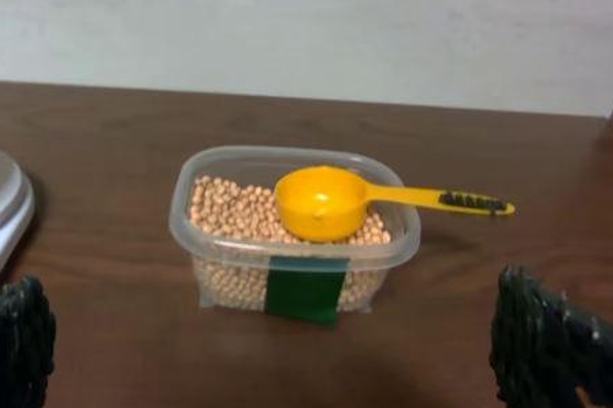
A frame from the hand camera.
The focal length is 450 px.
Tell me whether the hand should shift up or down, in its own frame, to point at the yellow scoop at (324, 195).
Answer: Down
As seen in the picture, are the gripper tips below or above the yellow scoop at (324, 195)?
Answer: Below
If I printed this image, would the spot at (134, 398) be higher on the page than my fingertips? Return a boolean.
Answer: False
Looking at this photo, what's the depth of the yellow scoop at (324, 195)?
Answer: About 30.0 centimeters
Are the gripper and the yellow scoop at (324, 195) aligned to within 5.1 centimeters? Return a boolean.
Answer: False
